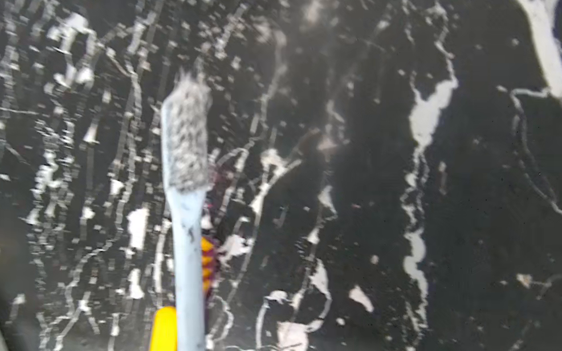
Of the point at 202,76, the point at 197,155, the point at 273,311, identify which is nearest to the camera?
the point at 197,155

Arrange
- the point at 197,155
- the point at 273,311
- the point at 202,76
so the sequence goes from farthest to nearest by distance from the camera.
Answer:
the point at 202,76, the point at 273,311, the point at 197,155

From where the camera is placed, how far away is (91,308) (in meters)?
0.18

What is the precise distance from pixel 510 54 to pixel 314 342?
13.7 cm

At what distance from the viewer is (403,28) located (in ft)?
0.63

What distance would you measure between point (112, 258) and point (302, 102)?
11.9 centimetres

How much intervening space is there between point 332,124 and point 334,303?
0.247 feet

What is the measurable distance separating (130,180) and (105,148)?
0.077 ft

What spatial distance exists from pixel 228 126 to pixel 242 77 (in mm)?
23

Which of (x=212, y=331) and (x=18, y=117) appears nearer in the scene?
(x=212, y=331)

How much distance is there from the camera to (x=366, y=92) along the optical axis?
0.619 ft

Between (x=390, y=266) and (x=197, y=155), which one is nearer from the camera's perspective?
(x=197, y=155)

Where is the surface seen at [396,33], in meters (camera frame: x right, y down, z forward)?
(0.048, -0.057, 0.192)

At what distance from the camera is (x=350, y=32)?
0.638 feet

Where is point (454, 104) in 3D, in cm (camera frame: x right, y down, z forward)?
(7.0, -2.6, 18.4)

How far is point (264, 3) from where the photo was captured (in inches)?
7.92

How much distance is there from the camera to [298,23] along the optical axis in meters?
0.20

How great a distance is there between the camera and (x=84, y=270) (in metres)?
0.18

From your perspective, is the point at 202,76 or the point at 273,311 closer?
the point at 273,311

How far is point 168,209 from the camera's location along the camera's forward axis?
0.613ft

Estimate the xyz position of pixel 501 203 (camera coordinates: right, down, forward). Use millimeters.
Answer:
(85, 12, 175)

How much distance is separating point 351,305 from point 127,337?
0.359 feet

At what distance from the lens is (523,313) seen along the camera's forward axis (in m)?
0.17
